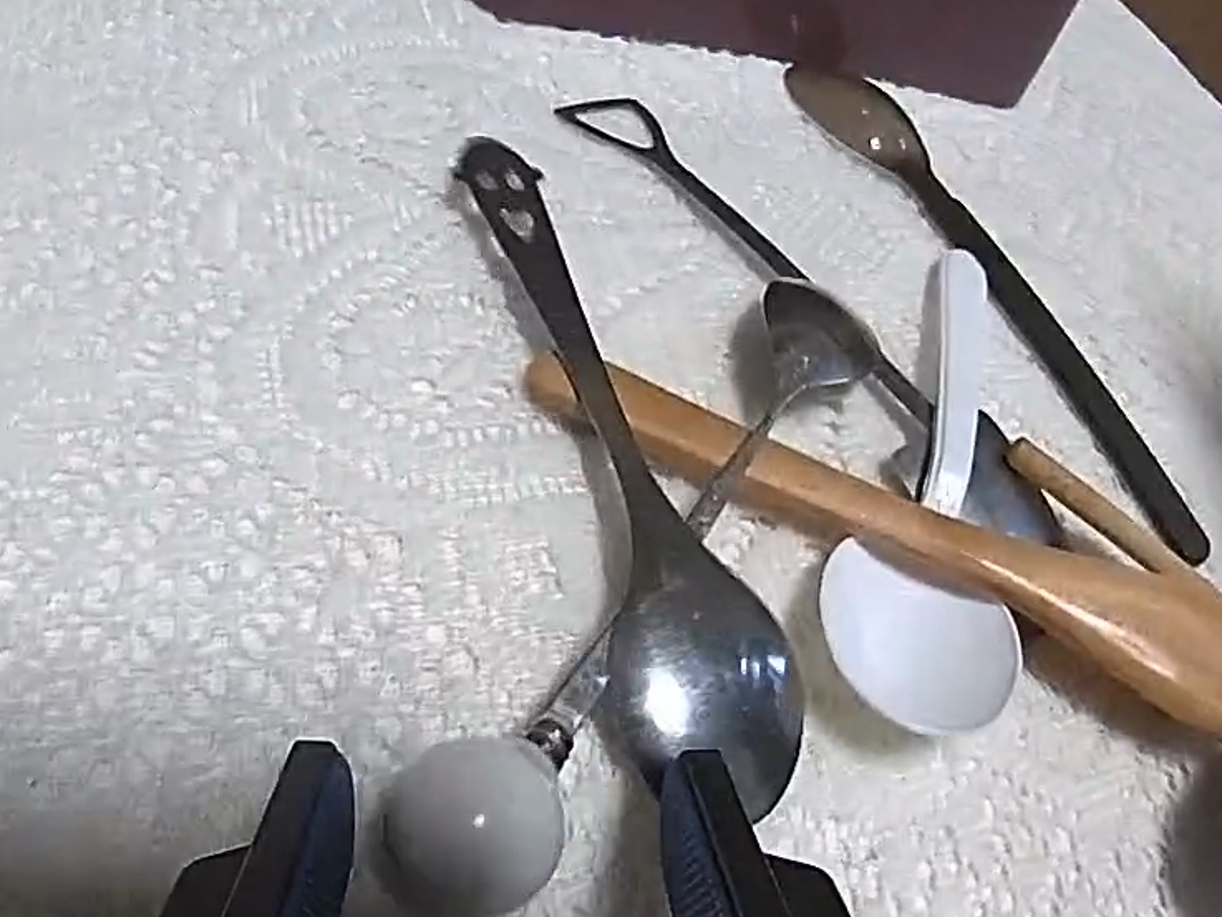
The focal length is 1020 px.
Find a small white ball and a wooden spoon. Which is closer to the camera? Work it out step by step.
Small white ball: at (475, 815), depth ≈ 11.2 cm
Wooden spoon: at (1164, 635), depth ≈ 14.1 cm
Depths: 11.2 < 14.1
Answer: small white ball
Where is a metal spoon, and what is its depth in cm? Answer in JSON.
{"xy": [843, 103], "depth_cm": 24.2}
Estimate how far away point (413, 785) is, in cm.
11.5
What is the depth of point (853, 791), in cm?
13.6
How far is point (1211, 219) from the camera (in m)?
0.267
